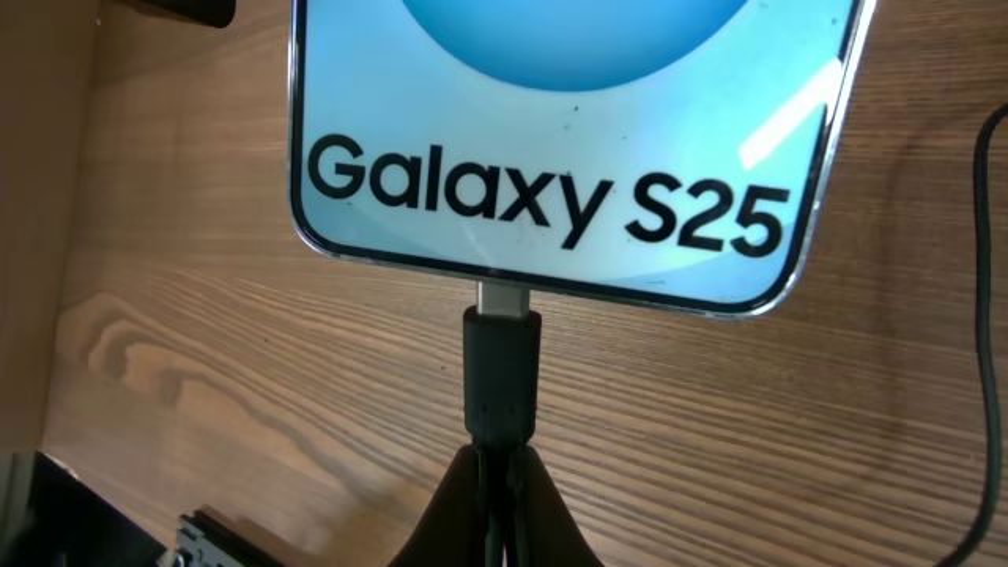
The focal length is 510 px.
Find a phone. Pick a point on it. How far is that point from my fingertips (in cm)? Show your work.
Where the fingertips would meet: at (497, 470), depth ≈ 9.5 cm
Phone: at (569, 147), depth ≈ 6.6 cm
Forward = object depth − fingertip depth = 6.6 − 9.5 = -2.9 cm
Right of the fingertips ≈ 0.9 cm
Down from the fingertips ≈ -5.2 cm
Total distance = √(forward² + right² + down²) = √((-2.9)² + 0.9² + (-5.2)²) = 6.0 cm
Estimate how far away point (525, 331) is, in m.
0.084
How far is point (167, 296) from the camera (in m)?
0.562
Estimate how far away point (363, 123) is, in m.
0.070
